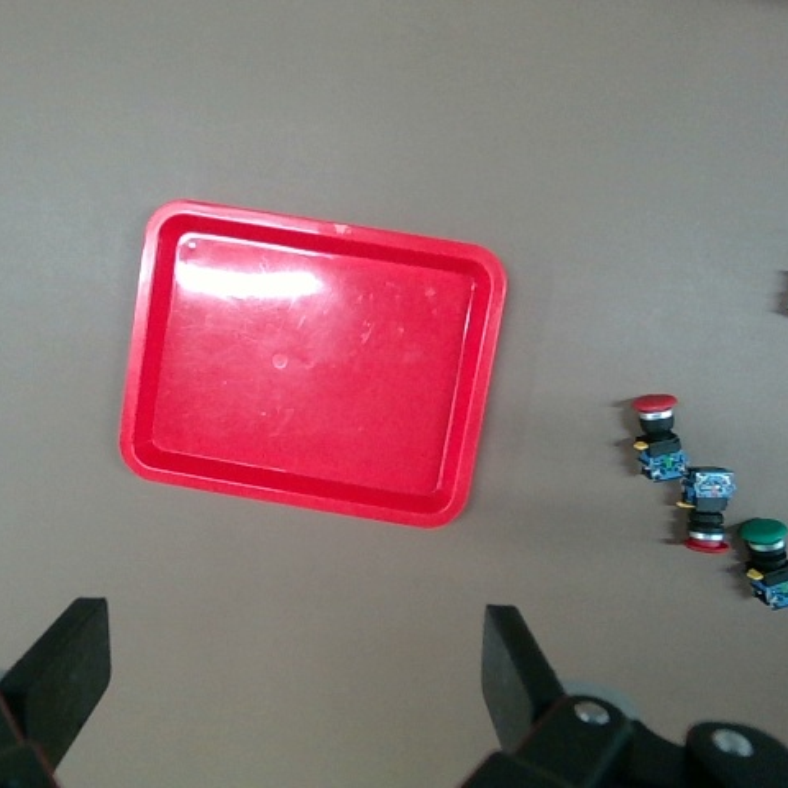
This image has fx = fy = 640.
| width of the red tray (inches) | 13.1 |
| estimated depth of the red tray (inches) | 24.3 |
